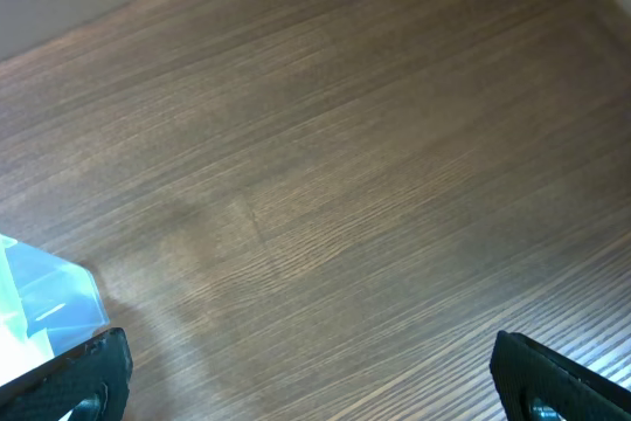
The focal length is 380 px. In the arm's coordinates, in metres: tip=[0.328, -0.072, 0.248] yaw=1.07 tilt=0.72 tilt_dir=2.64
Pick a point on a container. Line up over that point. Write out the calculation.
Container: at (23, 290)
Where the gripper would land: (320, 330)
Offset right in the picture ≈ -0.203 m
Offset up in the picture ≈ 0.025 m
Picture right, in the arm's axes = (cos(yaw), sin(yaw)) = (cos(1.07), sin(1.07)) = (0.480, 0.877)
Picture up, in the arm's axes = (-sin(yaw), cos(yaw)) = (-0.877, 0.480)
Move = offset right · picture right + offset up · picture up = -0.203 · (0.480, 0.877) + 0.025 · (-0.877, 0.480) = (-0.119, -0.166) m
Target = tip + move = (0.328, -0.072) + (-0.119, -0.166) = (0.209, -0.238) m
Length of the move = √((-0.119)² + (-0.166)²) = 0.204 m
Lined up before moving (within 0.02 m)? 0.204 ≥ 0.02, so no
